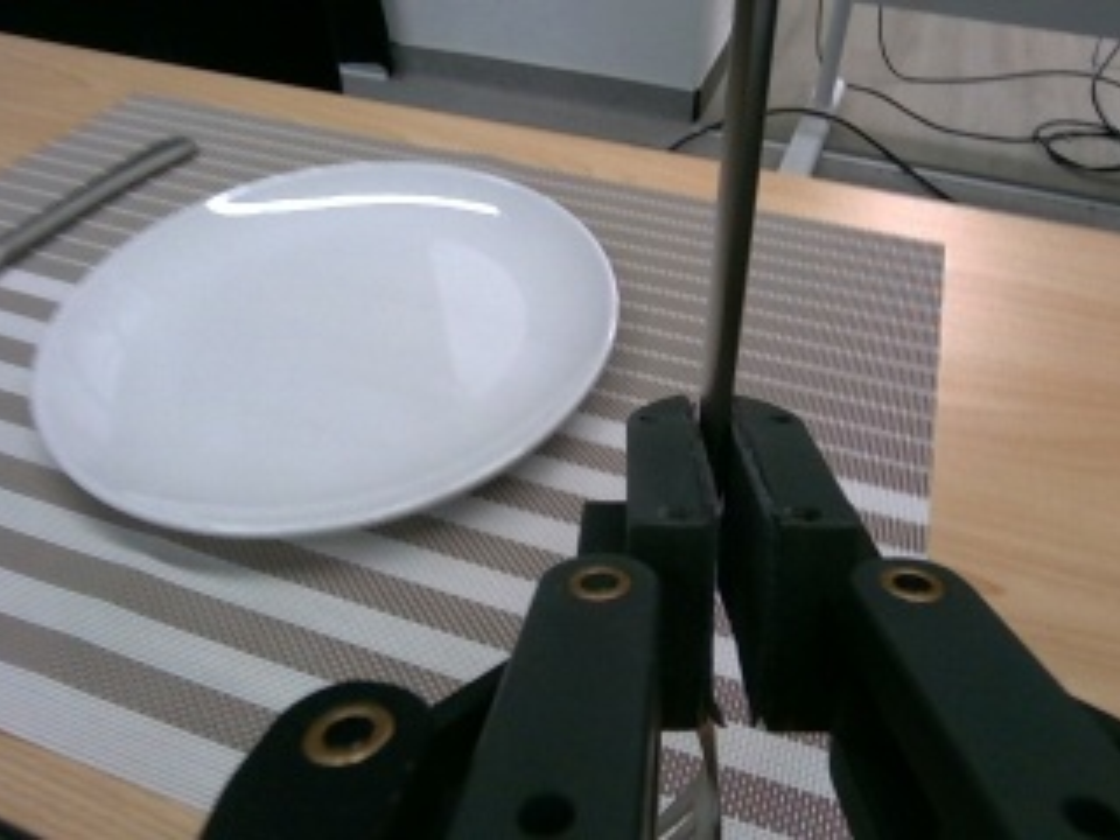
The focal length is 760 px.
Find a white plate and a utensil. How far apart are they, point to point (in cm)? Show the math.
White plate: pixel (330, 341), depth ≈ 28.6 cm
Utensil: pixel (155, 159), depth ≈ 37.3 cm
Offset across the image ≈ 15.8 cm
Depth offset = 37.3 - 28.6 = 8.7 cm
Straight-line distance = sqrt(offset across the image^2 + depth offset^2) = sqrt(15.8^2 + 8.7^2) = 18.0 cm
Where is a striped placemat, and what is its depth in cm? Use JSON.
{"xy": [120, 638], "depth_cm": 20.8}
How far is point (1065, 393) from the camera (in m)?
0.284
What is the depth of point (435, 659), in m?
0.207
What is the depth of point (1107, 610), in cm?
22.3
